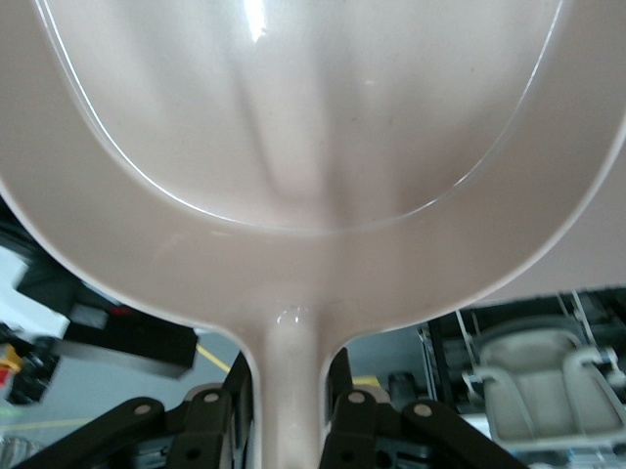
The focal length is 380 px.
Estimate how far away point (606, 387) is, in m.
1.404
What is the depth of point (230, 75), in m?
0.164
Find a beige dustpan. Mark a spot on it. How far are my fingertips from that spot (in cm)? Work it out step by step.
Where the fingertips would meet: pixel (292, 381), depth: about 16.4 cm
Beige dustpan: pixel (314, 128), depth: about 17.4 cm
Ahead = object depth - fingertip depth = 17.4 - 16.4 = 1.0 cm
Right of the fingertips: about 1.0 cm
Down from the fingertips: about -11.3 cm
Distance = sqrt(ahead^2 + right^2 + down^2) = sqrt(1.0^2 + 1.0^2 + (-11.3)^2) = 11.4 cm
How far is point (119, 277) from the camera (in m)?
0.139
